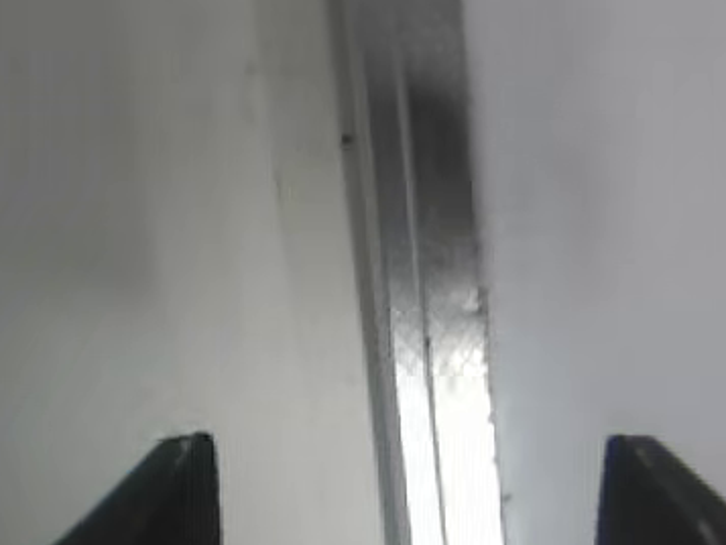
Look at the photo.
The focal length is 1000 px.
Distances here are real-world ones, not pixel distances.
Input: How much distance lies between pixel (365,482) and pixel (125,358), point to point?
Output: 4.6cm.
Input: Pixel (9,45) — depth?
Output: 15.1cm.
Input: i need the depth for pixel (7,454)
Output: 16.6cm.
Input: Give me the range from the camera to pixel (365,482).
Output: 17.5cm.
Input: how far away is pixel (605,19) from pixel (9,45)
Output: 9.2cm.
